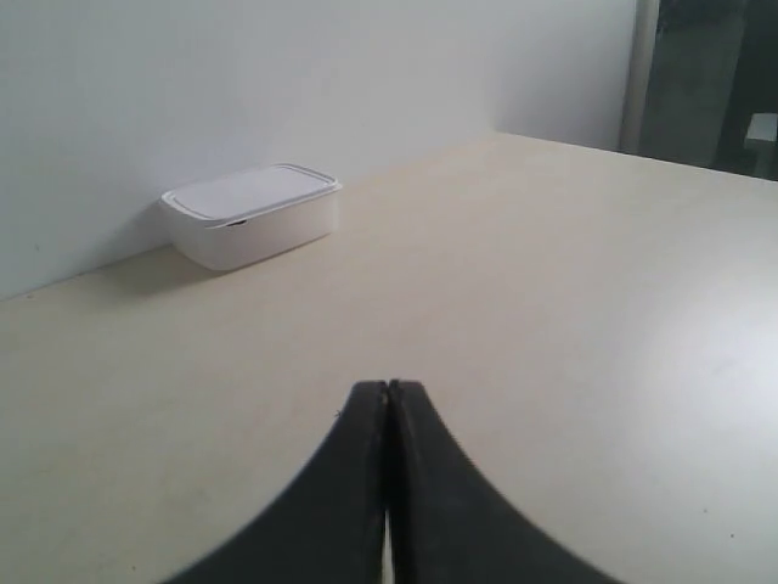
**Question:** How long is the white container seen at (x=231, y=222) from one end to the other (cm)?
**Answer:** 19.1

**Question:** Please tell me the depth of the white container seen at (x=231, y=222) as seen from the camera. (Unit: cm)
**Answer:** 61.5

